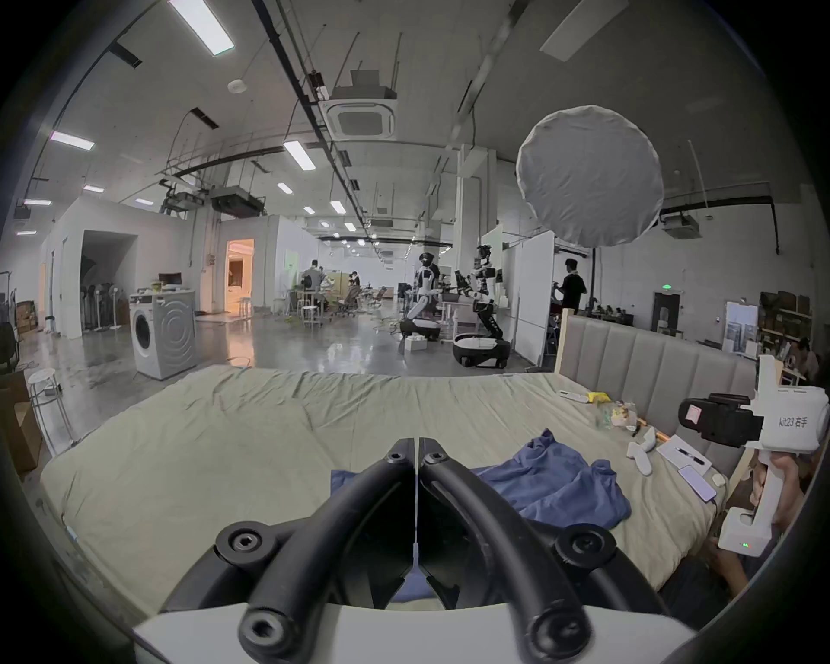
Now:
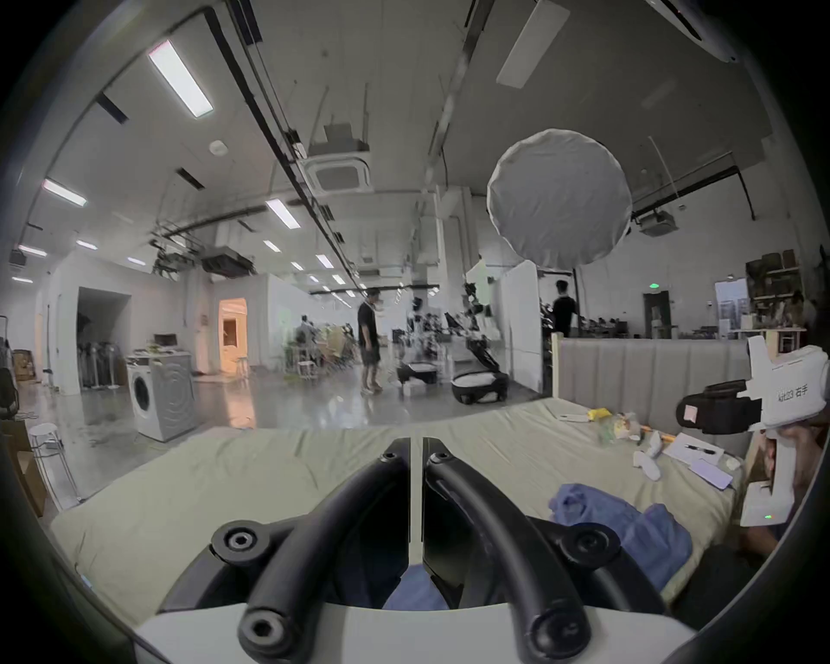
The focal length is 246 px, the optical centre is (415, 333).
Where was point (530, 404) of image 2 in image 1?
[531, 375]
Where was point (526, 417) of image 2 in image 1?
[526, 387]
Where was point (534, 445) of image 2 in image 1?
[533, 415]
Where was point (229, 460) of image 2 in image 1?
[225, 399]
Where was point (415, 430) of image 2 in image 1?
[413, 384]
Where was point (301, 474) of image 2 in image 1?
[297, 418]
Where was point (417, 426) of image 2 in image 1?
[416, 379]
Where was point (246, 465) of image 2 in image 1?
[242, 406]
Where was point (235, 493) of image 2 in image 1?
[229, 434]
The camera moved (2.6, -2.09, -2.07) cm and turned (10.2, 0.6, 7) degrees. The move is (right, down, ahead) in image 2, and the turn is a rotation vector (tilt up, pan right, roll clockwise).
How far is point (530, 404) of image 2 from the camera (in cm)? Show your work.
Same point in image 1: (531, 375)
Lens distortion: too large to triangulate
Depth by eye ~ 96.8 cm
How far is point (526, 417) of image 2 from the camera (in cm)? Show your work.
Same point in image 1: (526, 387)
Lens distortion: too large to triangulate
Depth by eye ~ 85.6 cm
